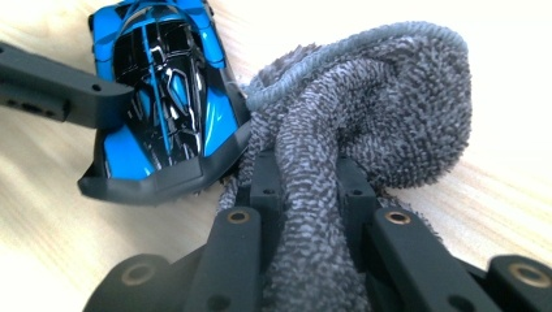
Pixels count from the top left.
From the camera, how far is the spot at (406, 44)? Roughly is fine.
0.08 m
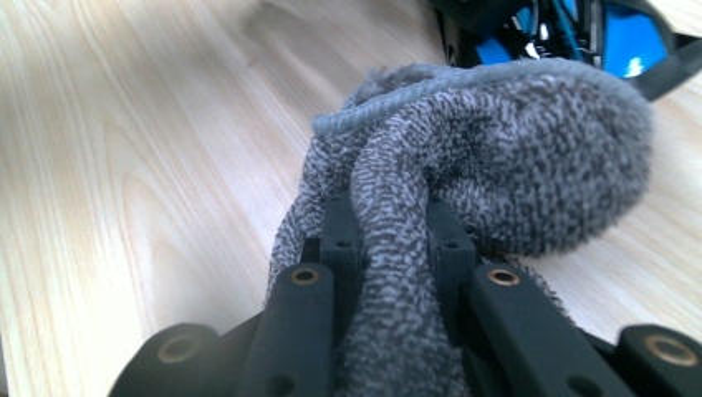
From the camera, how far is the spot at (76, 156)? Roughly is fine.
0.18 m
